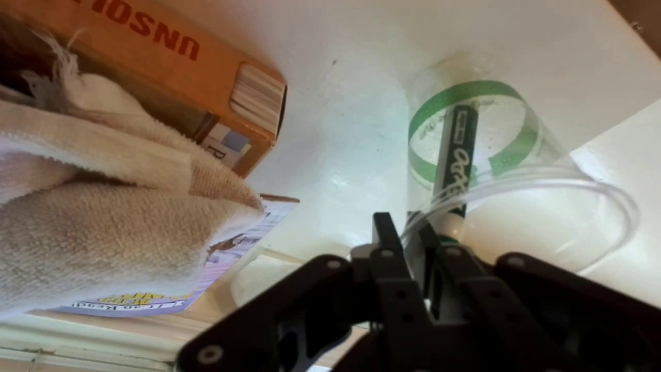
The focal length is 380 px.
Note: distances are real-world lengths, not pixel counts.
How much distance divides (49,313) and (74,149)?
283mm

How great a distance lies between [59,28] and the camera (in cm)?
14.3

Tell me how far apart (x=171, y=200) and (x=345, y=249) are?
24.0 centimetres

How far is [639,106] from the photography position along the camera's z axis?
0.761 ft

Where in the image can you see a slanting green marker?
(456, 154)

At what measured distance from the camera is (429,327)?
0.086 metres

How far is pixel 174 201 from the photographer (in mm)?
157

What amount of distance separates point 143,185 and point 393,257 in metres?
0.107

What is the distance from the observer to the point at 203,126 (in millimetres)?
179

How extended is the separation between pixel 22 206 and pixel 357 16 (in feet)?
0.540

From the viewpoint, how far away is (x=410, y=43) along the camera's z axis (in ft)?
0.660

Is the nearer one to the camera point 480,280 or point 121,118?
point 480,280

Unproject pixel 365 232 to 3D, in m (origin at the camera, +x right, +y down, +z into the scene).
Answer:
(0.031, 0.042, 0.352)

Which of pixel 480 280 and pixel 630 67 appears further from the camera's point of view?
pixel 630 67

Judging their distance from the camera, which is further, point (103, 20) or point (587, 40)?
point (587, 40)

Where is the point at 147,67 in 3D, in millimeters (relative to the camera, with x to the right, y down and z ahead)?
(-78, -51, 160)

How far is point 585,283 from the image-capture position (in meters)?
0.110

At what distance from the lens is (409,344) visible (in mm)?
78

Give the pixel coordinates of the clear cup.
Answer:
[516,154]
